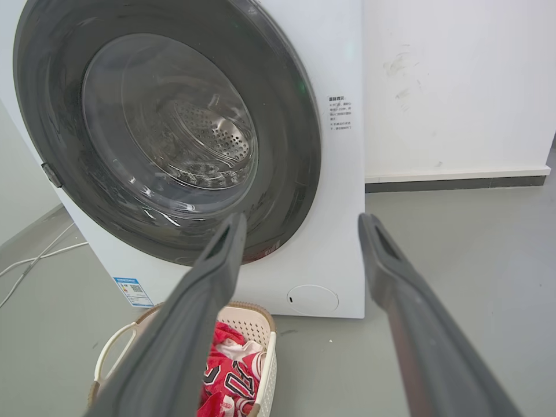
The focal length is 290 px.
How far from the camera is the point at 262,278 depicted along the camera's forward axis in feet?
2.02

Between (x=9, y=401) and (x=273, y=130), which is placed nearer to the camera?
(x=273, y=130)

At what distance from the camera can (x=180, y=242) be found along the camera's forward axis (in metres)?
0.55

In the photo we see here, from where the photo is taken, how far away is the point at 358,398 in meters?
0.53

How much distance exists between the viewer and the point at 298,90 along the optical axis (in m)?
0.34

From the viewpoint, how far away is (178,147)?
53.3cm

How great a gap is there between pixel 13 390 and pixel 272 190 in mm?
799

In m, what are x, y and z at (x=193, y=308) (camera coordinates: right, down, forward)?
(-0.022, 0.026, 0.077)

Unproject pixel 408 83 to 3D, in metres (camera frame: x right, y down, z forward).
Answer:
(0.402, -0.388, 0.866)

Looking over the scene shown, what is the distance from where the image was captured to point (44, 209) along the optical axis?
1270mm

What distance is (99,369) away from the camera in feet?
1.65

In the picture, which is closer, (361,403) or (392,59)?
(361,403)

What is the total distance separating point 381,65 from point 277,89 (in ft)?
2.18

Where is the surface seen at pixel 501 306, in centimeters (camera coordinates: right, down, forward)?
(51.4, 22.5, 62.4)

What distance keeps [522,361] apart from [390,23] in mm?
884

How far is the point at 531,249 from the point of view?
73.3 centimetres

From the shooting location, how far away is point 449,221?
0.89m

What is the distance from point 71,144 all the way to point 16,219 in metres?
0.95

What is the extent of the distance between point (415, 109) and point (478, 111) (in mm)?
195

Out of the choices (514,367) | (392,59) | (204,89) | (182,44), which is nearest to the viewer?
(182,44)

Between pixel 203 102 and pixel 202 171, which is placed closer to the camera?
pixel 203 102

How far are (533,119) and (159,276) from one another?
117.5 centimetres

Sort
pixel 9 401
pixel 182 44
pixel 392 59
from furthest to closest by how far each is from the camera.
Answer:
pixel 392 59
pixel 9 401
pixel 182 44
